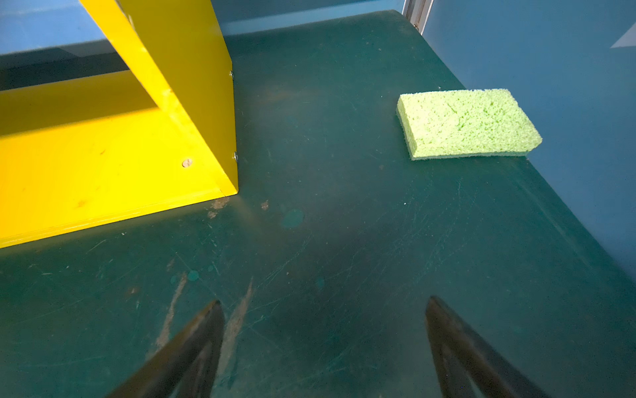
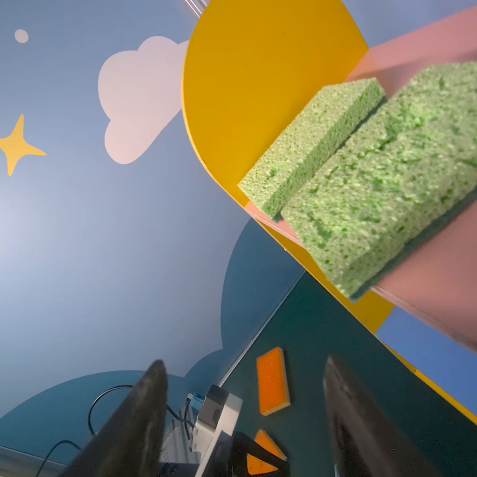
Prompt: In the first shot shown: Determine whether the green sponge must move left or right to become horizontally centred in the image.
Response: left

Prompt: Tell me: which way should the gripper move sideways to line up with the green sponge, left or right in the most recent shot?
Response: right

